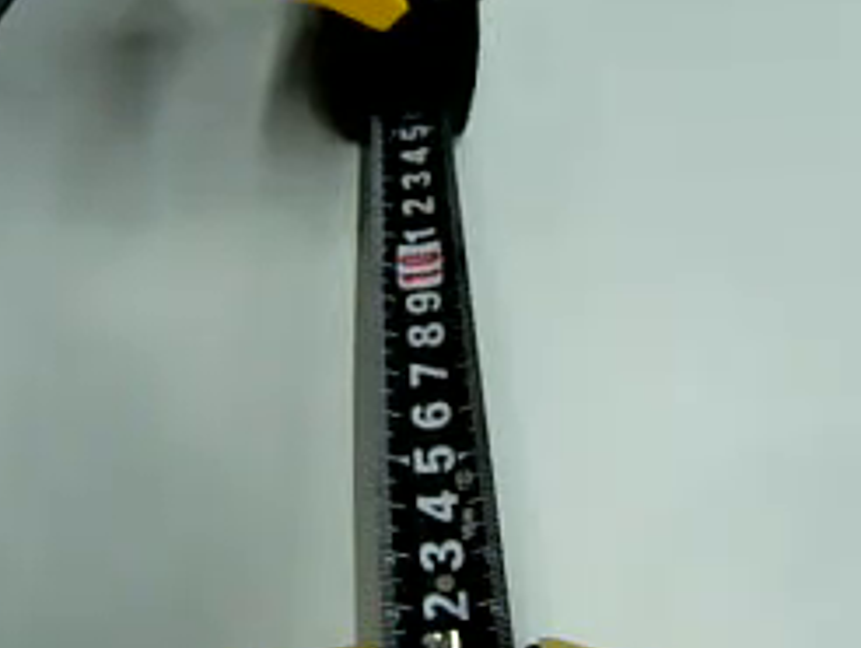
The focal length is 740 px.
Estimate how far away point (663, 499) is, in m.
0.155
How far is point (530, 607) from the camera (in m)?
0.141
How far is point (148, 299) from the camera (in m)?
0.185
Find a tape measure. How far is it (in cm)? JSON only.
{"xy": [435, 611], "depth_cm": 12.3}
